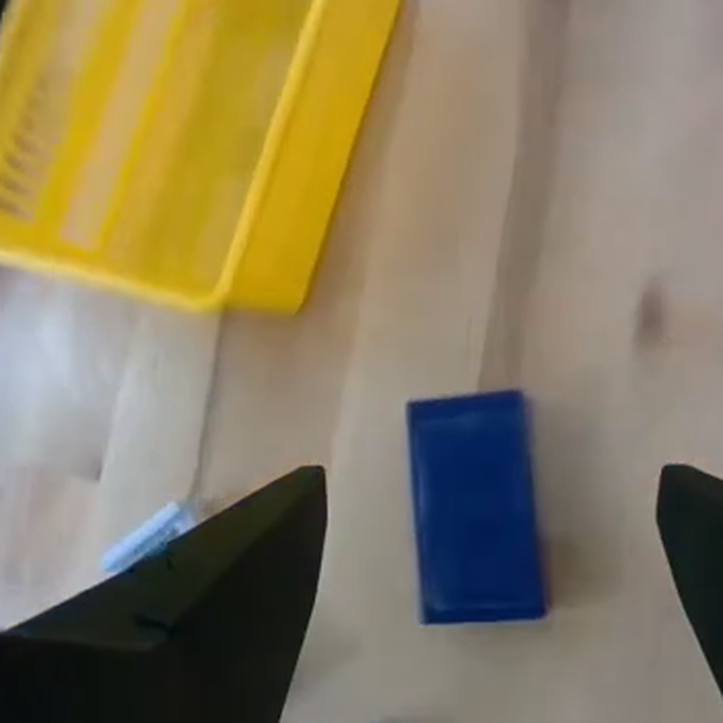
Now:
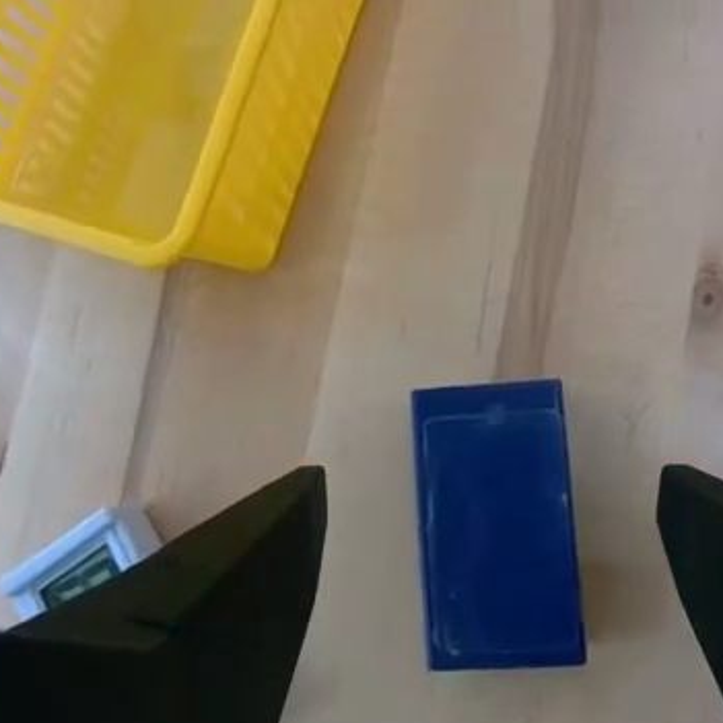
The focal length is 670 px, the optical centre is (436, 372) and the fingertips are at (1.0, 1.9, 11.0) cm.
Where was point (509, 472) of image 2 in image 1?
[482, 463]
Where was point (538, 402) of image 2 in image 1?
[505, 408]
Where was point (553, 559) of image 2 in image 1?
[518, 531]
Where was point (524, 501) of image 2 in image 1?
[495, 486]
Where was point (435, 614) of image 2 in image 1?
[427, 580]
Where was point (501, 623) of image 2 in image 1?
[479, 584]
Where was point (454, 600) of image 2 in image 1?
[441, 568]
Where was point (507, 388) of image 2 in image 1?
[480, 397]
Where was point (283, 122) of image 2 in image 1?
[305, 196]
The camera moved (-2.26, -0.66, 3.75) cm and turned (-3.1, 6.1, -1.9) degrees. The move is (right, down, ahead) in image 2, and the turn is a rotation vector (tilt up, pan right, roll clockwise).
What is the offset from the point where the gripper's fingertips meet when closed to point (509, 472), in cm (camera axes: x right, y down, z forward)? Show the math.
Same point in image 1: (482, 463)
Lens distortion: small
With the camera's turn undone = (482, 463) rotated by (3.1, -6.1, 1.9) degrees = (408, 426)
Shift in x = 408 - 509 = -101 px
Pixels from centre = 408 - 436 = -28 px
Depth = (focal length × move right - pixels from centre × move ahead) / shift = (670 × (-2.26) - (-28) × 3.75) / (-101) = (-1514.2 - (-105)) / (-101) = -1409.2 / (-101) = 14.0 cm
Right of the camera = (x - centre x) × depth / focal length = (509 - 436) × 14.0 / 670 = 1.5 cm
Down from the camera = (y - centre y) × depth / focal length = (472 - 372) × 14.0 / 670 = 2.1 cm
From the fingertips = (right, down, depth) - fingertips = (1.5, 2.1, 14.0) - (1.0, 1.9, 11.0) = (0.5, 0.2, 3.0) cm
Between the fingers? no
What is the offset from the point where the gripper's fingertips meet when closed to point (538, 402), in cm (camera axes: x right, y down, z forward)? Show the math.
Same point in image 1: (505, 408)
Lens distortion: small
With the camera's turn undone = (505, 408) rotated by (3.1, -6.1, 1.9) degrees = (433, 373)
Shift in x = 433 - 538 = -105 px
Pixels from centre = 433 - 436 = -3 px
Depth = (focal length × move right - pixels from centre × move ahead) / shift = (670 × (-2.26) - (-3) × 3.75) / (-105) = (-1514.2 - (-11.25)) / (-105) = -1502.95 / (-105) = 14.3 cm
Right of the camera = (x - centre x) × depth / focal length = (538 - 436) × 14.3 / 670 = 2.2 cm
Down from the camera = (y - centre y) × depth / focal length = (402 - 372) × 14.3 / 670 = 0.6 cm
From the fingertips = (right, down, depth) - fingertips = (2.2, 0.6, 14.3) - (1.0, 1.9, 11.0) = (1.2, -1.3, 3.3) cm
Between the fingers? no
